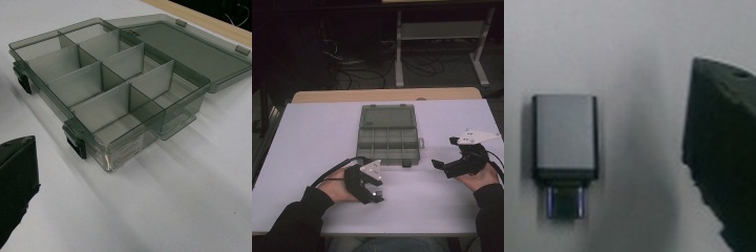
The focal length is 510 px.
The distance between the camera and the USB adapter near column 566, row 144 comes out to 4 inches.
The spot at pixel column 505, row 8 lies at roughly 5 inches from the camera.
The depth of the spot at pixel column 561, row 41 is 5 inches.
